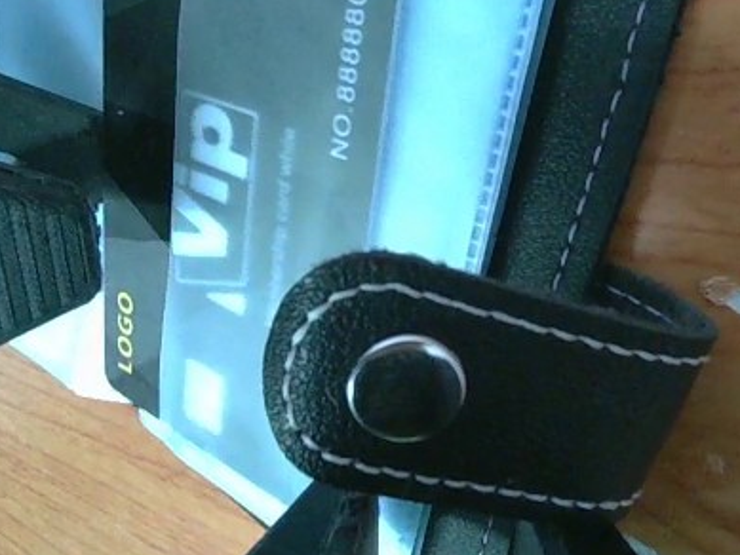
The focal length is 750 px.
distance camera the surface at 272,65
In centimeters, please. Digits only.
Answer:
9.3
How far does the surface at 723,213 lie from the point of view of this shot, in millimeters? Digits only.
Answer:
73
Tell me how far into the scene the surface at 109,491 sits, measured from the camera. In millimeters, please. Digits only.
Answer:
169
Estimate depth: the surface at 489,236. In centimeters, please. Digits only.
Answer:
8.1
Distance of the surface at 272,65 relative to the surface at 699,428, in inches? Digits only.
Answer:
2.6
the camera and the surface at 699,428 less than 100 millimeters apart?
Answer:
Yes
